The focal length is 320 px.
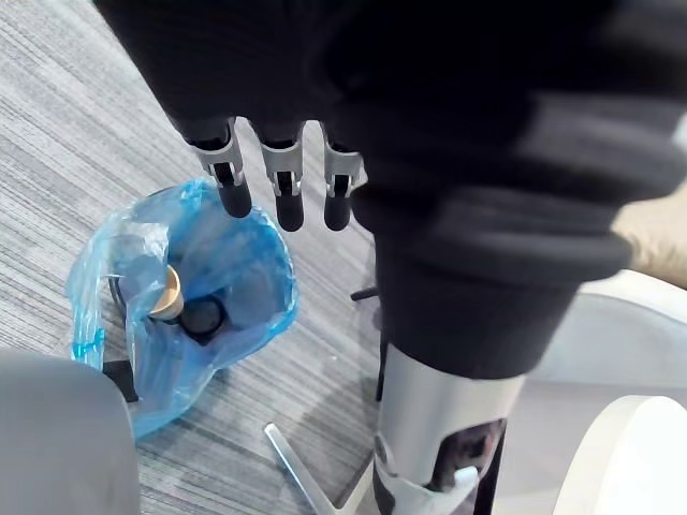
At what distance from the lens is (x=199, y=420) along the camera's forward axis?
575 millimetres

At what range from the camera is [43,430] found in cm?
16.1

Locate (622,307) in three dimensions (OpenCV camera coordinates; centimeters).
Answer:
(39.6, 5.9, 47.4)

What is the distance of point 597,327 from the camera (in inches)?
21.17

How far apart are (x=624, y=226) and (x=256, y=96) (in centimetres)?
87.1

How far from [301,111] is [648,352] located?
743 millimetres

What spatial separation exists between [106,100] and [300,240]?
44.4 centimetres

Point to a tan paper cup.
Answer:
(165, 294)

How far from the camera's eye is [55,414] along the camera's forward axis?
0.168 m

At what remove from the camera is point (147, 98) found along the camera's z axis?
2.083 ft

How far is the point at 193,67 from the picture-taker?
0.216 feet

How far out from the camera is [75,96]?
563 mm

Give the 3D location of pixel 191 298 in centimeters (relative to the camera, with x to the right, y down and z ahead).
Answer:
(-29.6, 5.9, 60.3)

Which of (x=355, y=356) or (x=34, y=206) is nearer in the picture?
(x=34, y=206)

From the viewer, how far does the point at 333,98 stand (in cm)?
5.9

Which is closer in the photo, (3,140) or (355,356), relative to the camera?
(3,140)

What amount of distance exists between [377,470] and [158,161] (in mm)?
709

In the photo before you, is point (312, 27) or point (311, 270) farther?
point (311, 270)
